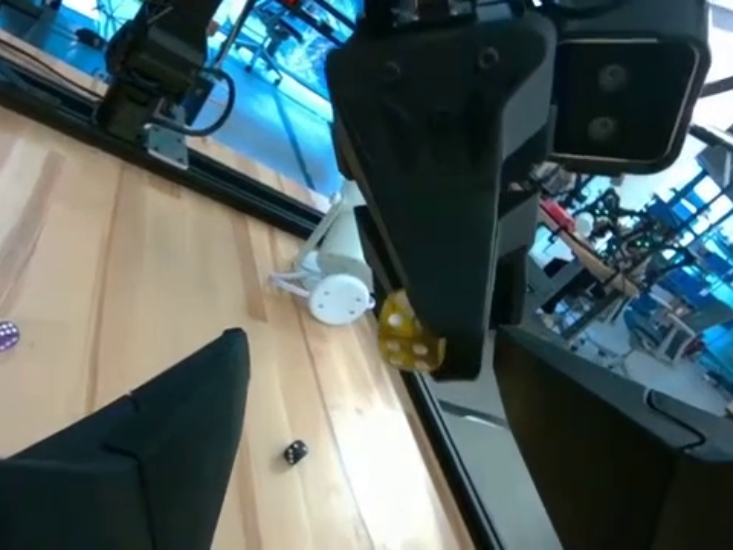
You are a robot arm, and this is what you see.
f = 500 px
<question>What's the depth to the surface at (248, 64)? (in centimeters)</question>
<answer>Looks like 376 centimeters.</answer>
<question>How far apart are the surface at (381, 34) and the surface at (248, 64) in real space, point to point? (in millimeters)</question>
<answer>About 4050 millimeters apart.</answer>
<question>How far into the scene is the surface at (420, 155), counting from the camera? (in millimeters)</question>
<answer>Depth: 124 millimeters.</answer>
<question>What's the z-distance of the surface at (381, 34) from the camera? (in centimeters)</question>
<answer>The camera is 13 centimeters from the surface at (381, 34).</answer>
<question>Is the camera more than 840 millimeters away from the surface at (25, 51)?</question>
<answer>No</answer>
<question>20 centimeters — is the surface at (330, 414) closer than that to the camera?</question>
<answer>No</answer>
